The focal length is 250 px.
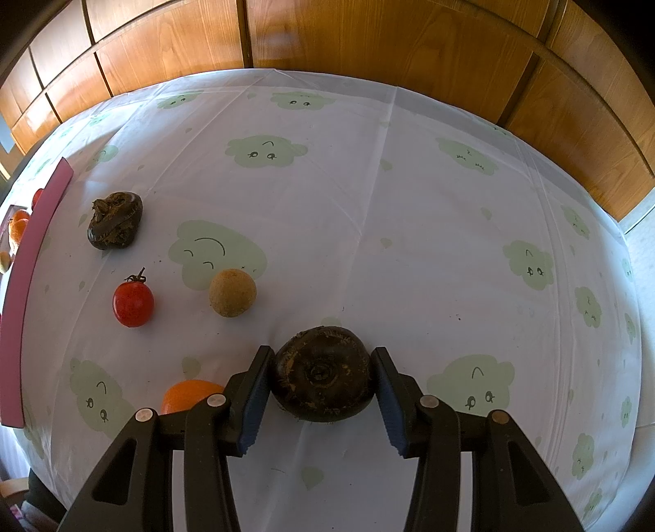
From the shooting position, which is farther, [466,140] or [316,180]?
[466,140]

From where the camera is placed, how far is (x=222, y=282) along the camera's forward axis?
0.114m

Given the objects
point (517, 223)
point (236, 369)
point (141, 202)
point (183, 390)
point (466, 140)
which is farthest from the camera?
point (466, 140)

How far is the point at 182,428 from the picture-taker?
0.065 meters

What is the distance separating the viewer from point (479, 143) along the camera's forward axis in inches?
8.09

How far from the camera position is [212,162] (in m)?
0.168

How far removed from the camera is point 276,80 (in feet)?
0.753

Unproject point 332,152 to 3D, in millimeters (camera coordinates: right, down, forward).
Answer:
(8, -104, 177)

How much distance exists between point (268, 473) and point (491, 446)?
0.099 metres

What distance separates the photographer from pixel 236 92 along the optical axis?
0.708 feet

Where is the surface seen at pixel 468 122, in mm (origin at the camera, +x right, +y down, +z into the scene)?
(180, -201, 221)

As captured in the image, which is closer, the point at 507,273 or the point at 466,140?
the point at 507,273

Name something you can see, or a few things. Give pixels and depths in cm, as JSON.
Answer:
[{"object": "tan round fruit", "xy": [232, 292], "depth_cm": 11.4}, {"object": "orange fruit", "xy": [188, 394], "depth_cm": 9.0}, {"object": "dark wrinkled fruit", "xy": [115, 221], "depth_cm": 12.2}, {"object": "red tomato", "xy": [133, 304], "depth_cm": 10.6}, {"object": "dark round fruit", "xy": [322, 373], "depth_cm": 9.9}]

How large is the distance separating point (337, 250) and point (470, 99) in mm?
309

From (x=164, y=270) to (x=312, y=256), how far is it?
0.092m

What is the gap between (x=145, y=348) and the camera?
0.114 m

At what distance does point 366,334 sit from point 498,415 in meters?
0.077

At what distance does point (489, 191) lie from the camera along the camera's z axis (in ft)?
0.580
